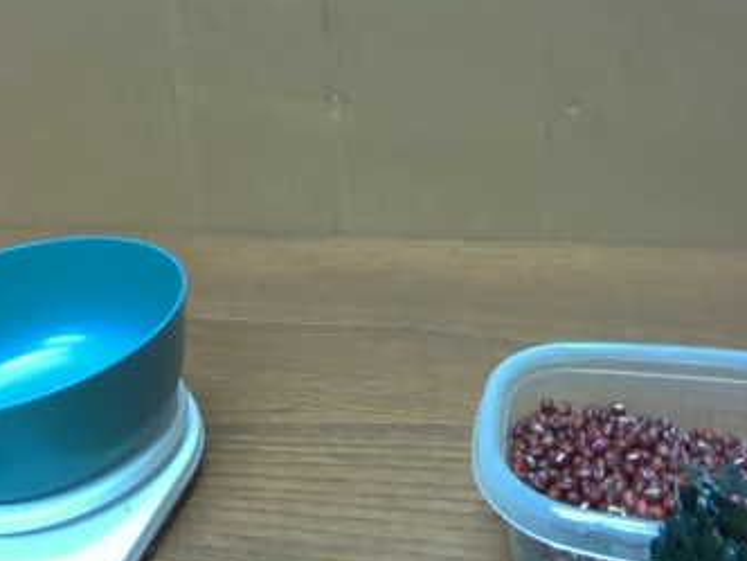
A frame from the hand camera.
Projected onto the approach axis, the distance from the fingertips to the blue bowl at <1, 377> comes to 27.1cm.
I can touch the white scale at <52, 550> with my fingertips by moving 11.4cm to the left, 17.8cm down and 16.2cm forward.
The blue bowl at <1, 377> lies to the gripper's left.
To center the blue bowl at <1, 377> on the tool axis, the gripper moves 17.7cm to the left and 16.2cm down.
